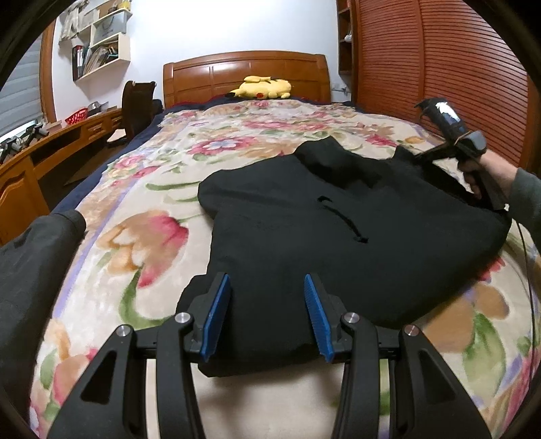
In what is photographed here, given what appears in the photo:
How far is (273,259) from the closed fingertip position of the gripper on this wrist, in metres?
0.016

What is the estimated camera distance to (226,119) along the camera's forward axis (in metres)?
0.964

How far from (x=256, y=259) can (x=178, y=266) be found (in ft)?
0.358

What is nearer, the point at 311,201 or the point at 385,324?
the point at 385,324

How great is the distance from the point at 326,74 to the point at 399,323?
2.036 meters

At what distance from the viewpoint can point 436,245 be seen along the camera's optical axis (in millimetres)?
137

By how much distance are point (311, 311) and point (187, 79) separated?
185.9 centimetres

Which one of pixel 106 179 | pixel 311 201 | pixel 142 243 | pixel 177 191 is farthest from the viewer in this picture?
pixel 106 179

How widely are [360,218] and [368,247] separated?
4.1 cm

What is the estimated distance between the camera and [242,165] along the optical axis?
1.364 feet

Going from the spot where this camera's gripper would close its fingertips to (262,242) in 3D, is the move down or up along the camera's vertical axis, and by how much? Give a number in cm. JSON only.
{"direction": "up", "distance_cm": 2.1}

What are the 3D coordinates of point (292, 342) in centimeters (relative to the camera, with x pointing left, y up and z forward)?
(-1.3, -6.7, 10.4)

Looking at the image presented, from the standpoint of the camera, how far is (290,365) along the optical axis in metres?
0.122

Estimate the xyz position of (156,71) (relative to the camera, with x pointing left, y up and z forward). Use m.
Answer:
(0.980, 1.331, 1.239)

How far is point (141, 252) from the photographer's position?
22.0cm

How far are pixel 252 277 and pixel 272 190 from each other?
4.85 inches

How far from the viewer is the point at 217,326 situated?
8.2 centimetres

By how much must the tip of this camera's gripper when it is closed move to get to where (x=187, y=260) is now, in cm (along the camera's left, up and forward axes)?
(8.8, -0.4, 8.0)

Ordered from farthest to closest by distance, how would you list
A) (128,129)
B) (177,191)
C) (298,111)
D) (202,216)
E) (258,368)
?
(298,111) → (128,129) → (177,191) → (202,216) → (258,368)

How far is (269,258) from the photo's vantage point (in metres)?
0.143

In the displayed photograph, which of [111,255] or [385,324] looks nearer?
[385,324]

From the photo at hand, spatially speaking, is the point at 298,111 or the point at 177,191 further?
the point at 298,111

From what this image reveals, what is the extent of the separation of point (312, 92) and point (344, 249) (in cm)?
184.5

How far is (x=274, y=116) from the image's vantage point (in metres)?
1.030

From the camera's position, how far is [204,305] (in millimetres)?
85

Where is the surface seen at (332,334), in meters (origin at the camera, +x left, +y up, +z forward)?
(-0.024, -0.041, 0.067)

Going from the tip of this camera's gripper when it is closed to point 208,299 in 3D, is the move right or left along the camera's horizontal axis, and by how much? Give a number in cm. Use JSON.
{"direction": "left", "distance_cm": 2.8}
